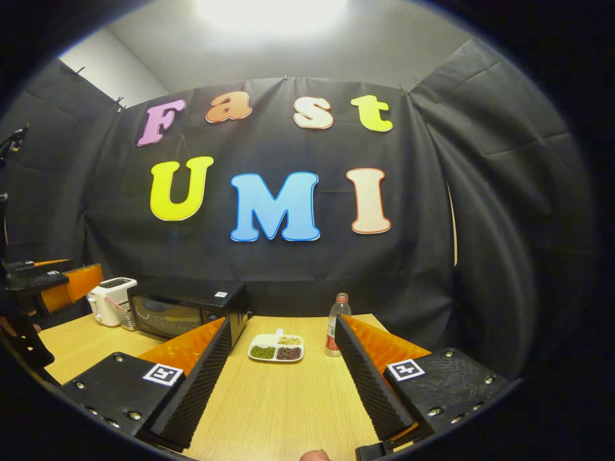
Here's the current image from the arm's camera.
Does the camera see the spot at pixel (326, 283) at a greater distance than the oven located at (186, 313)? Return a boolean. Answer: True
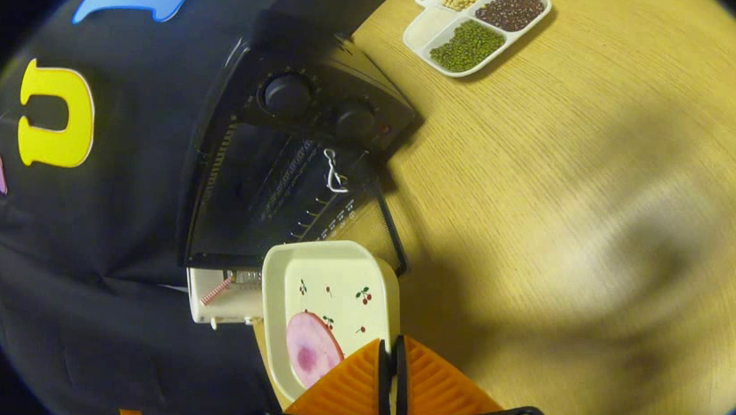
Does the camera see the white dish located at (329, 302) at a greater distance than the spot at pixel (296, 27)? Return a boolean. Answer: False
